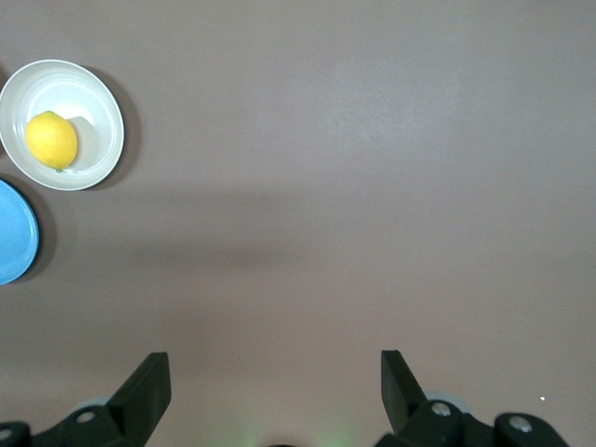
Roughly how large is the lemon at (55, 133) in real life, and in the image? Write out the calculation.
Real span ~ 7.5 cm
Edges: (40, 161), (64, 118)
Span in pixels = sqrt((64 - 40)**2 + (161 - 118)**2) = 49 px
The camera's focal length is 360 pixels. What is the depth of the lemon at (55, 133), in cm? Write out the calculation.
Distance = focal length * real span / span in pixels = 360 * 7.5 / 49 = 55.1 cm
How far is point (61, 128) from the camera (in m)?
0.540
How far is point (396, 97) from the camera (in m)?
0.553
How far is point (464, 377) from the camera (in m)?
0.644
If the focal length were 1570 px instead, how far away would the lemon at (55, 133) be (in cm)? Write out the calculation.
Distance = focal length * real span / span in pixels = 1570 * 7.5 / 49 = 240.3 cm
